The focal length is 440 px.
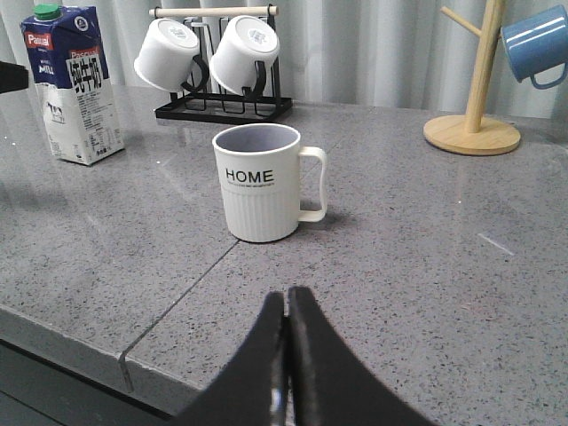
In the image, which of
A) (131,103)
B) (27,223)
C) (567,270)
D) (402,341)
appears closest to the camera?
(402,341)

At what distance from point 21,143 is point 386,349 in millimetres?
684

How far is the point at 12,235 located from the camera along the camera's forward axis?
0.468 metres

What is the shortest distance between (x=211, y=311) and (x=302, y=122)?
1.492 feet

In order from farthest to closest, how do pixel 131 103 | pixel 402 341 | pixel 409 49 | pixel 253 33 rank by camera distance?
1. pixel 131 103
2. pixel 409 49
3. pixel 253 33
4. pixel 402 341

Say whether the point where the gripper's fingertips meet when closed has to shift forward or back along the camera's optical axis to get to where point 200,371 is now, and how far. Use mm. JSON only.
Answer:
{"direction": "forward", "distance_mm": 180}

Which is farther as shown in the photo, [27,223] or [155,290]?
[27,223]

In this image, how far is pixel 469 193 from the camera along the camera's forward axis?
491 millimetres

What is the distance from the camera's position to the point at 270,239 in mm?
424

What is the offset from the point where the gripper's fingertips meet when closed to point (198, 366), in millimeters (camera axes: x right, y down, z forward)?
(-60, 80, 183)

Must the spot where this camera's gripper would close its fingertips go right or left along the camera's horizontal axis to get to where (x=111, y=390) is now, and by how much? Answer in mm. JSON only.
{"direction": "left", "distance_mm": 133}

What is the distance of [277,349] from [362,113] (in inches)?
28.33

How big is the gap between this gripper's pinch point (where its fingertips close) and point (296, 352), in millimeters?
29

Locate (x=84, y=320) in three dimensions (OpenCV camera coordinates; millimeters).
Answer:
(-155, 93, 347)

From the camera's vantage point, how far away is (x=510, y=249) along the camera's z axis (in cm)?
39.6

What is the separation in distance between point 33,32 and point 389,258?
1.678 ft

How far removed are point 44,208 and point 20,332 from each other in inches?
7.64

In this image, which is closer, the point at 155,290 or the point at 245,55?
the point at 155,290

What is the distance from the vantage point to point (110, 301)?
36.5 centimetres

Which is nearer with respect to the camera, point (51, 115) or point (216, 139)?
point (216, 139)

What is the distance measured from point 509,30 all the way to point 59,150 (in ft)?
2.045

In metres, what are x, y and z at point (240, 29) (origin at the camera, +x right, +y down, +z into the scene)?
(-0.061, -0.253, 0.644)

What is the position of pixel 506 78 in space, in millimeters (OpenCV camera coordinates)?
(371, -205, 728)

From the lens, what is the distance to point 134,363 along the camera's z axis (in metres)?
0.308

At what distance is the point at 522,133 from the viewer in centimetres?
63.8

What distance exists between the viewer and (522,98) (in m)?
0.730

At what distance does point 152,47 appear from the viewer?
0.703m
